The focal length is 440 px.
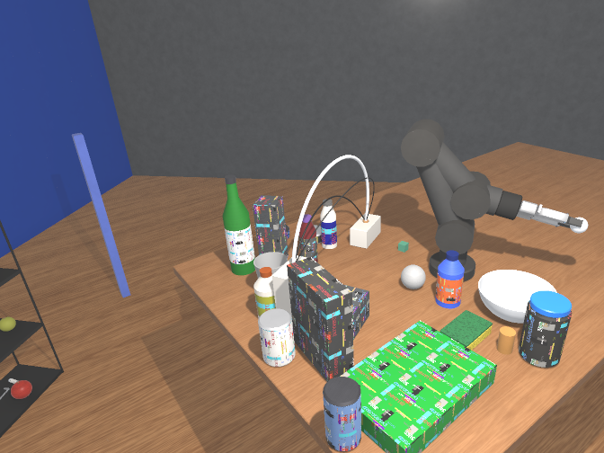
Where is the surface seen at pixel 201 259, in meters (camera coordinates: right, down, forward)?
(-0.322, 0.106, 1.442)

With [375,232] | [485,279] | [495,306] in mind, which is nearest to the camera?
[495,306]

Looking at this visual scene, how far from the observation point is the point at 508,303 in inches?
44.12

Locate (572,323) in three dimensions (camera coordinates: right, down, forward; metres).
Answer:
(0.649, 0.232, 1.043)

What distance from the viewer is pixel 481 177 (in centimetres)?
116.4

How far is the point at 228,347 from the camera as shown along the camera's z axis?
220.1cm

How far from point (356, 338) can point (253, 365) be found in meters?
0.248

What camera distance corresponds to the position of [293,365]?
3.253ft

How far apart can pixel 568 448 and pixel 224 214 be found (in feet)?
4.886

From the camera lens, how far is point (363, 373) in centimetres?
88.6

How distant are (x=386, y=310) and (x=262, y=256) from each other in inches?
14.38

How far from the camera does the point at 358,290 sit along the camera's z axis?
3.590ft

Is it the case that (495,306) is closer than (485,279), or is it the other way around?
(495,306)

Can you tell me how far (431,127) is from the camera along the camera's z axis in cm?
111.0

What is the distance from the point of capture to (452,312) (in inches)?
43.78

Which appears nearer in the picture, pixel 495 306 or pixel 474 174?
pixel 495 306

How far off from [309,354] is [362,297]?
0.627 feet

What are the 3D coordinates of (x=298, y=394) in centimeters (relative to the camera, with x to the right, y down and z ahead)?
(-0.6, 34.7, 91.8)

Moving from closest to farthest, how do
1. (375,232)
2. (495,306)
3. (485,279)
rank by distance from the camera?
(495,306)
(485,279)
(375,232)

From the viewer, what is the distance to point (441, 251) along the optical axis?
1238mm

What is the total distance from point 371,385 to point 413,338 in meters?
0.166

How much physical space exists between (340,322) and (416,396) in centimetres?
19.7
